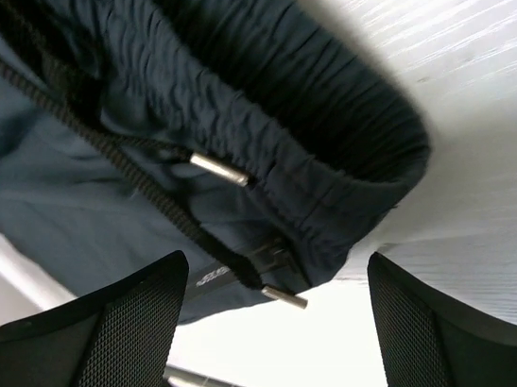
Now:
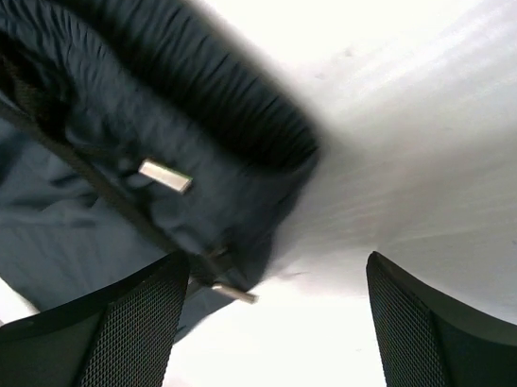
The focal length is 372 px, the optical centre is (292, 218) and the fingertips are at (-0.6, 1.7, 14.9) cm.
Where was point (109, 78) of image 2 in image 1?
[161, 56]
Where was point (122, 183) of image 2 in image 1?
[164, 170]
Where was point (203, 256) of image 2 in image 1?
[247, 254]
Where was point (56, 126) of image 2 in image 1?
[89, 108]
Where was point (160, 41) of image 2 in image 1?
[227, 8]
